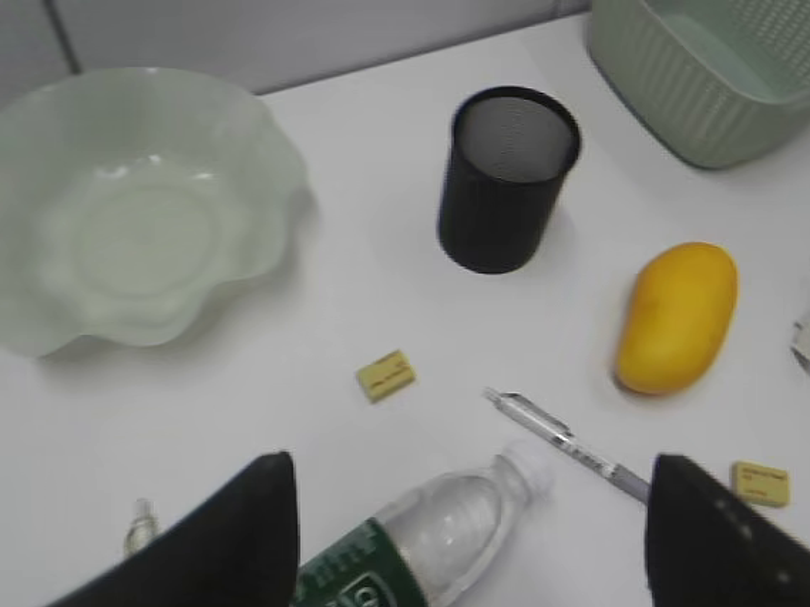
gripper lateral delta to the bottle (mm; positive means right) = -23
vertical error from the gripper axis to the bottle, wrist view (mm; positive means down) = +166
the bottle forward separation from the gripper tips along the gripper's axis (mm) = 174
